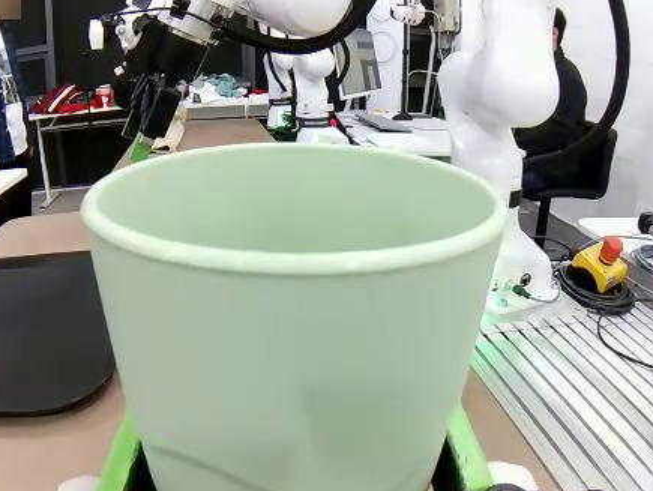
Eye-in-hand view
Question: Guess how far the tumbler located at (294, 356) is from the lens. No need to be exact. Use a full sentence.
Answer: The distance between the lens and the tumbler located at (294, 356) is 3 in.

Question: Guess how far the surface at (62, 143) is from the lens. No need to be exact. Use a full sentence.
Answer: The distance between the lens and the surface at (62, 143) is 162 in.

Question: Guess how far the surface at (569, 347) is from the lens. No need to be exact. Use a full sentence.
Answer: The distance between the lens and the surface at (569, 347) is 29 in.

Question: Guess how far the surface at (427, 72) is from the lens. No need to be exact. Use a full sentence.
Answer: The distance between the lens and the surface at (427, 72) is 177 in.

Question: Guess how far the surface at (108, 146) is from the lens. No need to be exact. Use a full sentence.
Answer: The distance between the lens and the surface at (108, 146) is 165 in.

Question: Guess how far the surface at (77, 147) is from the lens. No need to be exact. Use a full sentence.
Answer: The distance between the lens and the surface at (77, 147) is 164 in.

